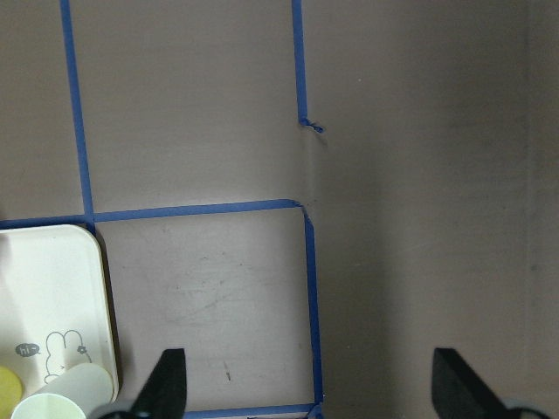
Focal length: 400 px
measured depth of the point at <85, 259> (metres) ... 0.45
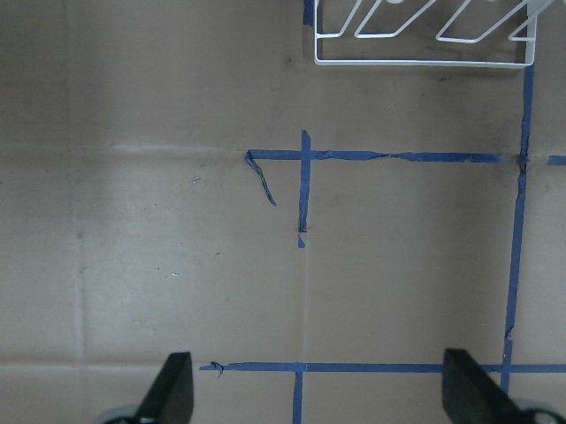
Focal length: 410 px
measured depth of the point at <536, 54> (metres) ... 0.44
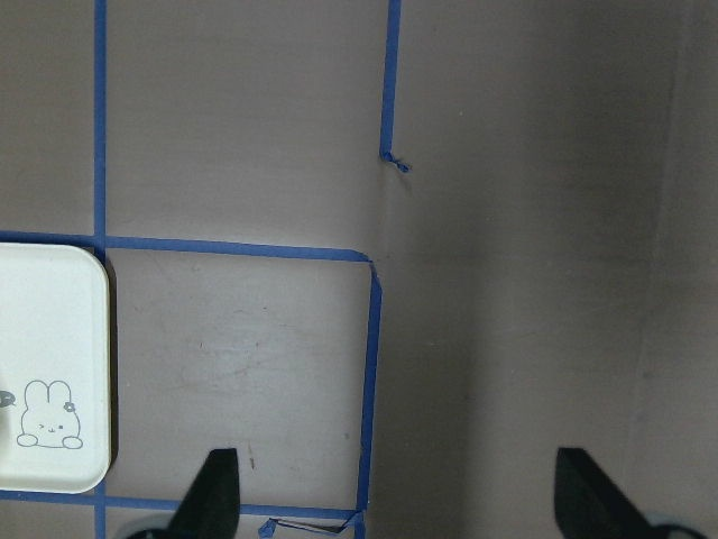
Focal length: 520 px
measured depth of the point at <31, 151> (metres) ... 0.44
